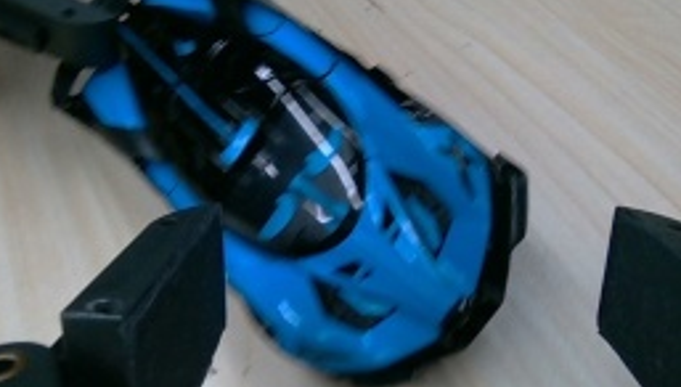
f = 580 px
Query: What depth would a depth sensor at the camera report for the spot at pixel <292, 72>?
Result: 14.4 centimetres
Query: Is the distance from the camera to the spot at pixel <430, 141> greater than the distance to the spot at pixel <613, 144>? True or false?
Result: false
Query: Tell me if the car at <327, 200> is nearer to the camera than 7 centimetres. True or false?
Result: false
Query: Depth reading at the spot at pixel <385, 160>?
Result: 13.1 centimetres
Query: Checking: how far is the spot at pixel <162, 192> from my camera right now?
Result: 16.1 centimetres
